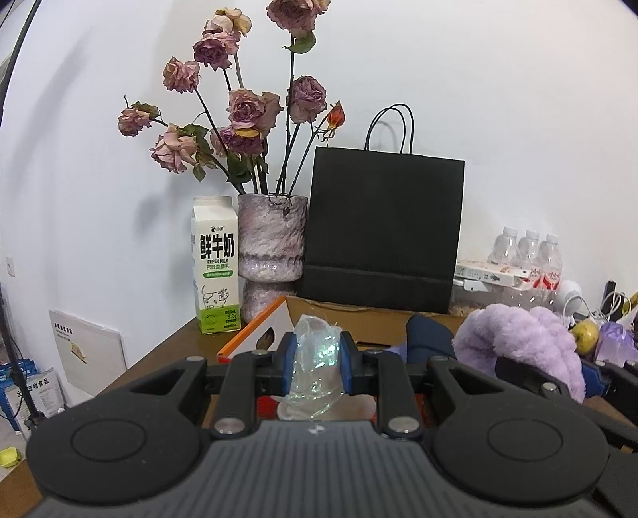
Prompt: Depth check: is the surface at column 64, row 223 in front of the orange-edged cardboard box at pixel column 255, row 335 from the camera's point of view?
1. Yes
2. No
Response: 2. No

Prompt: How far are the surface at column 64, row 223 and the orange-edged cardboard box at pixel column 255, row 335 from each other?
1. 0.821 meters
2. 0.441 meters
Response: 1. 0.821 meters

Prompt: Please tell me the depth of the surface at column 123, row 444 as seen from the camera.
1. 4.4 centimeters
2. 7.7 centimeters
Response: 1. 4.4 centimeters

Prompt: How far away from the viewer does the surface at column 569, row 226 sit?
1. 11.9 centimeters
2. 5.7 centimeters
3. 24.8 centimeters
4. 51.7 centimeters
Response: 4. 51.7 centimeters

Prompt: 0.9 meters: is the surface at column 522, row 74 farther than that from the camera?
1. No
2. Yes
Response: 1. No

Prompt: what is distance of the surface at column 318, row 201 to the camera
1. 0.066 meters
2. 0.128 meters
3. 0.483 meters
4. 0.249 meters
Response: 3. 0.483 meters

